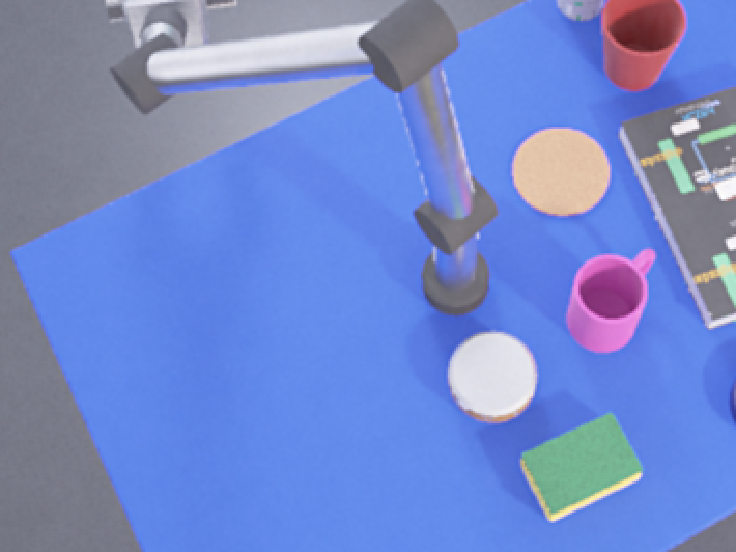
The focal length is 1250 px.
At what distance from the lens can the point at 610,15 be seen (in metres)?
1.318

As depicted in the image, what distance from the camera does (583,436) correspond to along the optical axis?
46.91 inches

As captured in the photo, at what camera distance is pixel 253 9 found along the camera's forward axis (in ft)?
8.369

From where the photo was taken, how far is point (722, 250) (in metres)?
1.260

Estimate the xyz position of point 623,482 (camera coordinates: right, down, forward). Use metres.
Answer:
(0.240, 0.194, 1.182)

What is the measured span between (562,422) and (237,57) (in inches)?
19.05

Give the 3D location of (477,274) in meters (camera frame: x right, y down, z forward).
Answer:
(0.111, -0.001, 1.258)

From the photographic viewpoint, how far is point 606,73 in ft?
4.495

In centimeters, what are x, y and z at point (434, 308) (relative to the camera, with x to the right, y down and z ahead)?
(6.8, 3.3, 127.8)

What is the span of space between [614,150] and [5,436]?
1351mm

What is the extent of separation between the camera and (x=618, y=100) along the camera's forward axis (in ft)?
4.463

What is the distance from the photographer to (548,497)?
1173mm

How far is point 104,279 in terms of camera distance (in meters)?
1.320

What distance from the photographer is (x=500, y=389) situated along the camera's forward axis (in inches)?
47.76
